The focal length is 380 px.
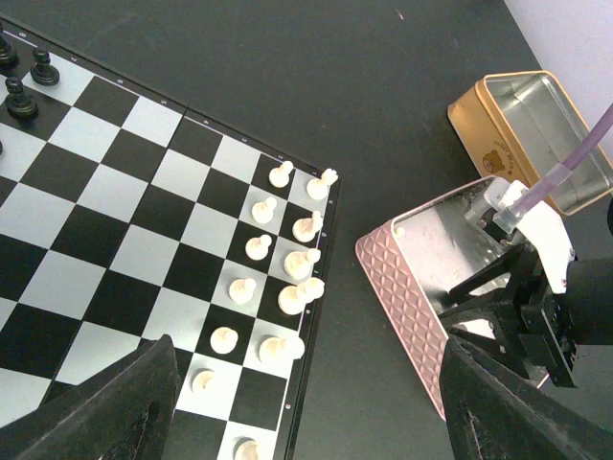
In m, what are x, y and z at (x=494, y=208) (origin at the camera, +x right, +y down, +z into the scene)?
(0.123, -0.016, 0.245)

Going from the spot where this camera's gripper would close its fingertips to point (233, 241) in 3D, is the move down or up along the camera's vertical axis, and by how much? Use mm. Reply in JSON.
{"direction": "up", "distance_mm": 27}

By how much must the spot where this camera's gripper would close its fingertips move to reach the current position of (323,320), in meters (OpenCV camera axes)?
(0.011, 0.034, 0.192)

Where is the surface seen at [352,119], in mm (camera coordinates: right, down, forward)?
(46, -116, 384)

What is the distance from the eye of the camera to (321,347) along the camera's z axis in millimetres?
280

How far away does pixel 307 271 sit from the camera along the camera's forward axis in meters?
0.272

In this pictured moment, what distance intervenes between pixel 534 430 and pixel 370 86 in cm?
40.9

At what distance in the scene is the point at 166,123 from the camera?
272 millimetres

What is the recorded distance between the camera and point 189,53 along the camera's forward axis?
0.323 metres

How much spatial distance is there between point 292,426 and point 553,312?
0.181m

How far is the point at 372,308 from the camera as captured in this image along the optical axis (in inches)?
12.31

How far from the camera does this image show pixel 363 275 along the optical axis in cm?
32.1

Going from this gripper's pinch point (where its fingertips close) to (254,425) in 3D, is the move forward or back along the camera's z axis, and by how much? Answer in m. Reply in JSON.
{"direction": "forward", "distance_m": 0.130}

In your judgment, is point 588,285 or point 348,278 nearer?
point 588,285

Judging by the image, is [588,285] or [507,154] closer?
[588,285]

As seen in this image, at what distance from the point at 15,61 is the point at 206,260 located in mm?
177

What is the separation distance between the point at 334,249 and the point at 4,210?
0.730ft

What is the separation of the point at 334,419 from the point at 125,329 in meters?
0.154

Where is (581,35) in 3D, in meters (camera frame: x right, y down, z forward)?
(0.470, -0.337, 0.638)

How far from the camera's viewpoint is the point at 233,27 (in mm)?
357

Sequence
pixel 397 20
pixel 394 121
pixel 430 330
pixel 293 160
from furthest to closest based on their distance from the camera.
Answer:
pixel 397 20 → pixel 394 121 → pixel 293 160 → pixel 430 330

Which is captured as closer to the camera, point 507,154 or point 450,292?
point 450,292

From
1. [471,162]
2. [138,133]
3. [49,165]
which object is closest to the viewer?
[49,165]

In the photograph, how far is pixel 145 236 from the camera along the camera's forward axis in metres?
0.236

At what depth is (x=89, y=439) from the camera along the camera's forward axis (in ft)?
0.197

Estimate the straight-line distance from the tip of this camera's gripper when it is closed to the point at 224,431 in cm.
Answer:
15.5

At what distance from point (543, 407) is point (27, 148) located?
27.6cm
